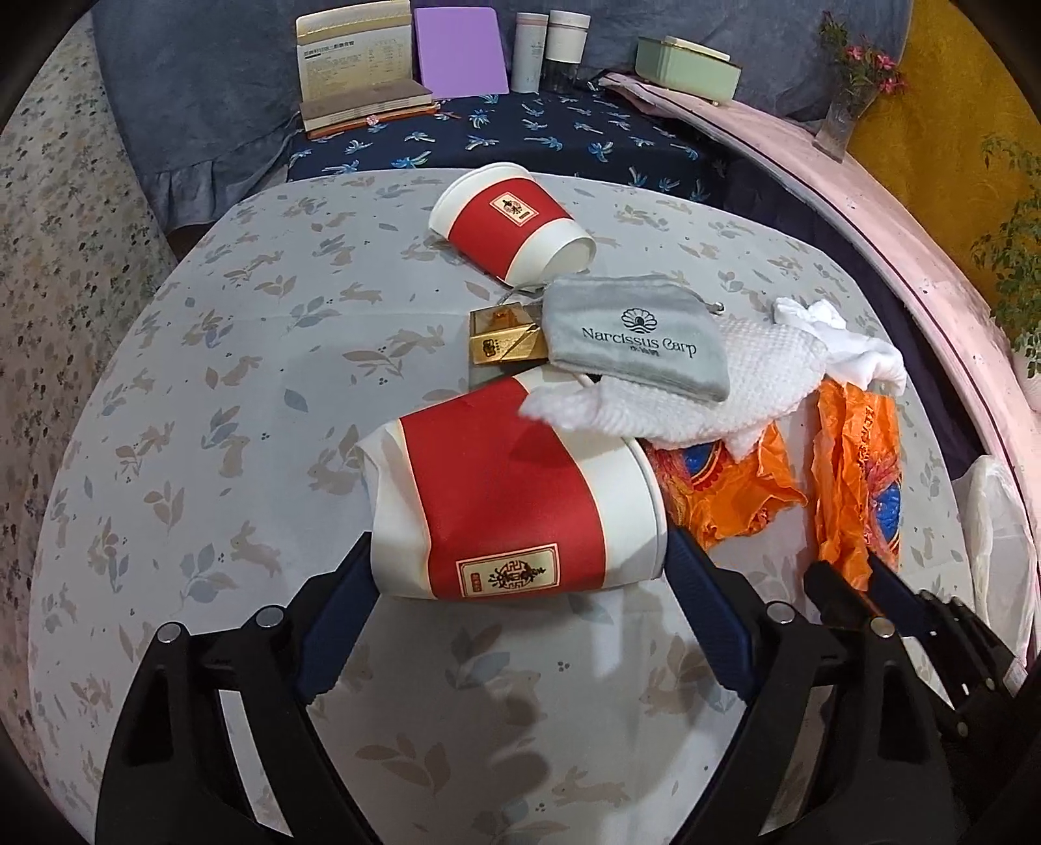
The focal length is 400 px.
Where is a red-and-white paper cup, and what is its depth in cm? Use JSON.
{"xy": [496, 215], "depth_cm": 20.6}
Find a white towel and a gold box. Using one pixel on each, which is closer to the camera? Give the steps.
White towel: pixel (858, 359), depth ≈ 17.1 cm
Gold box: pixel (504, 333), depth ≈ 15.0 cm
Compare the depths: 15.0 < 17.1
Closer to the camera: gold box
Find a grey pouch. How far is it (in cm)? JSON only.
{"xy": [645, 333], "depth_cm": 14.9}
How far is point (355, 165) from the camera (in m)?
0.37
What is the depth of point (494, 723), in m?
0.11
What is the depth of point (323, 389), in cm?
17.7
